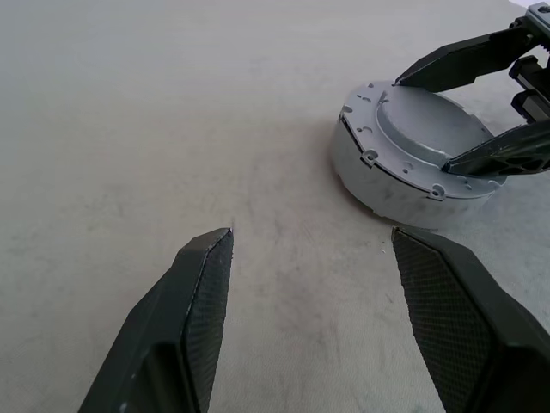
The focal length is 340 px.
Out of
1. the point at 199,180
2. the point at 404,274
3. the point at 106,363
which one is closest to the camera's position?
the point at 106,363

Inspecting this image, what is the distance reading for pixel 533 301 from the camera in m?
0.179

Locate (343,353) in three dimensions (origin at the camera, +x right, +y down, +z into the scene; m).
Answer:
(0.028, 0.061, 0.143)

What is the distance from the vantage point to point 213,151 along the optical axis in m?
0.208

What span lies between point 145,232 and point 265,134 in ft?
0.343

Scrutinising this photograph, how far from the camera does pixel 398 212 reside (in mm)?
180

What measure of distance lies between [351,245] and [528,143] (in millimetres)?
95

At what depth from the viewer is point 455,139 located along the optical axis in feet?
0.586

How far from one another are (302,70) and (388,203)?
0.165 metres

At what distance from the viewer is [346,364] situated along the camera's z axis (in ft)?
0.459

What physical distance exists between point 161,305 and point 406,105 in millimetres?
175

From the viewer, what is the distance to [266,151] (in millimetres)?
217

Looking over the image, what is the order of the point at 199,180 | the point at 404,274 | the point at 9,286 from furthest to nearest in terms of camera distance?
the point at 199,180 > the point at 9,286 > the point at 404,274

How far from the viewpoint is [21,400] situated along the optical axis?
111 mm

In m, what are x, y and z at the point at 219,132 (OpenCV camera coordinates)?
(-0.037, -0.050, 0.221)

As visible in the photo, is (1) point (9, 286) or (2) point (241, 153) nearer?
(1) point (9, 286)

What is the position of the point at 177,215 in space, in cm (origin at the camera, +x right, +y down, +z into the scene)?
(-5.0, 0.3, 17.3)

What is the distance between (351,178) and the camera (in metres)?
0.189

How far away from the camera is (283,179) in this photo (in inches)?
8.05

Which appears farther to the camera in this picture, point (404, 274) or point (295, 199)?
point (295, 199)

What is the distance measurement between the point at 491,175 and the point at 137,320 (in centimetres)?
18.0

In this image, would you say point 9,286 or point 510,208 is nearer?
point 9,286

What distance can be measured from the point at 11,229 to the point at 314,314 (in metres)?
0.143
